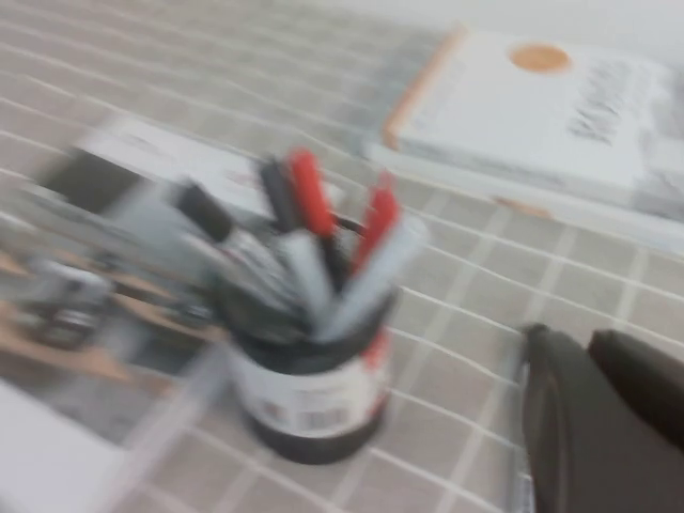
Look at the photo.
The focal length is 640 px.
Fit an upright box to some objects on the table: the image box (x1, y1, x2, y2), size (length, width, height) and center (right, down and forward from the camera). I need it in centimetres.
- black pen cup: [211, 278, 398, 465]; [8.0, 3.2, 9.3]; [-1.8, 6.5, 31.5] cm

